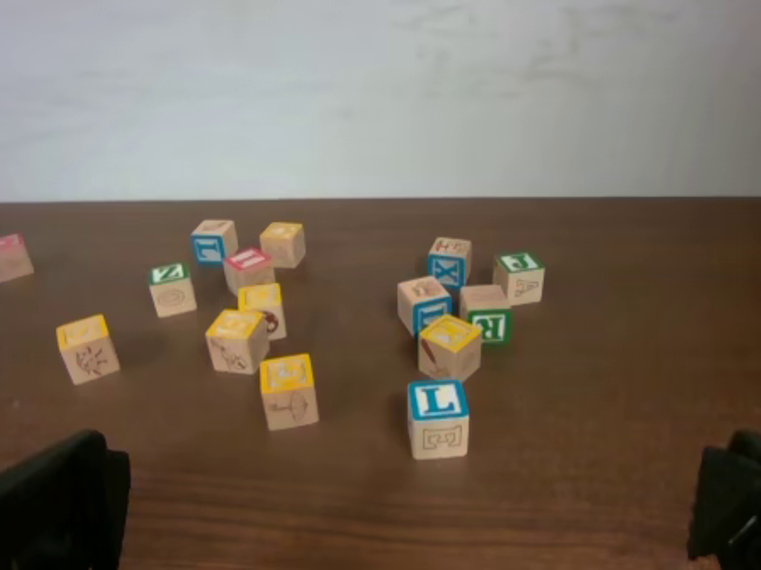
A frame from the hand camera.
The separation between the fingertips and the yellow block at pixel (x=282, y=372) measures 247mm.
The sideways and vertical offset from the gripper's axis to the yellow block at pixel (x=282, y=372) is 61mm to the left and 127mm down.
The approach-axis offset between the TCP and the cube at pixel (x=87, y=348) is 242mm.
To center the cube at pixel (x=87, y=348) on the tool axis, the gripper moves 203mm to the left and 137mm down.
